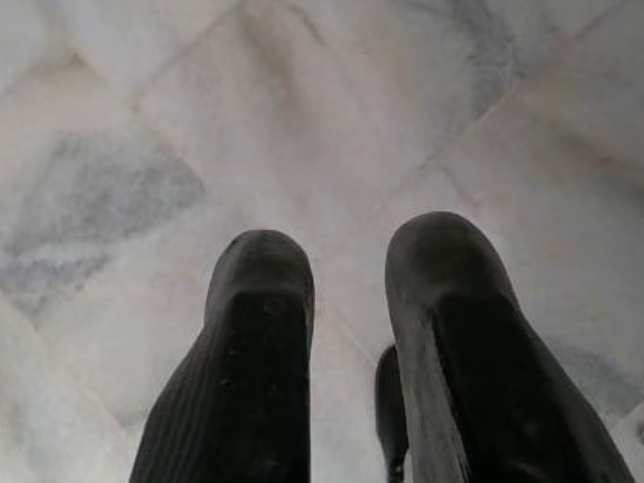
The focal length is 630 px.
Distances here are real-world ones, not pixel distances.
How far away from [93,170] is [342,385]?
35.7 centimetres

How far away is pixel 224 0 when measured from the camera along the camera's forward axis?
69.4cm

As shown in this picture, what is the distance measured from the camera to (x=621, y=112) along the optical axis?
0.658 m

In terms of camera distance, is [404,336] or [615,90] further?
[615,90]

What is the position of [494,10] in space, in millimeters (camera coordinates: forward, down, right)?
(673, -247, 184)

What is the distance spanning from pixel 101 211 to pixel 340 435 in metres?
0.351

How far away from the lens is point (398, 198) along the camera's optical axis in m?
0.666

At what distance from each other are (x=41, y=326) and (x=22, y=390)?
7.2 cm

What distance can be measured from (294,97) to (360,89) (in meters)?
0.072

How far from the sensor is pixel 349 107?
26.63 inches

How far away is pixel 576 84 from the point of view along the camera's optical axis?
66.2 centimetres

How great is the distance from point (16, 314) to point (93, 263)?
104mm

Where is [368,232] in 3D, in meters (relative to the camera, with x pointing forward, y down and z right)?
(0.665, -0.009, 0.049)

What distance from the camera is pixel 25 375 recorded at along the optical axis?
2.242 ft

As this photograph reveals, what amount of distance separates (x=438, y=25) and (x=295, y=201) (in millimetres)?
243

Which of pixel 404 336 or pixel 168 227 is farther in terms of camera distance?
pixel 168 227

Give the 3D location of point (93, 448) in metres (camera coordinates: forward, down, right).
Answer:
(0.673, 0.221, -0.244)

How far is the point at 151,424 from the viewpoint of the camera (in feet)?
0.231

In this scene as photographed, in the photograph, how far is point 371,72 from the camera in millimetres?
677

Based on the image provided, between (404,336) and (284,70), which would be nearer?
(404,336)

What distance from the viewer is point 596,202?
0.653 metres
